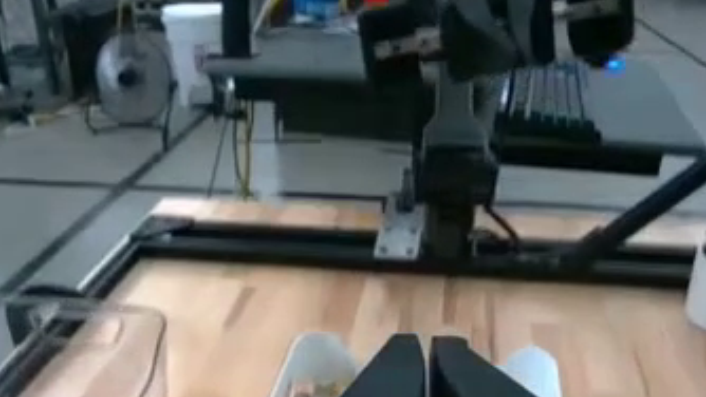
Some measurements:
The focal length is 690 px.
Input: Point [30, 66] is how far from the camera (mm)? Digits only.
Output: 4648
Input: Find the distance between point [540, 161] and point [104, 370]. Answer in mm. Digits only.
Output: 690
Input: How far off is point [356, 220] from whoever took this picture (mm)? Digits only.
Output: 893
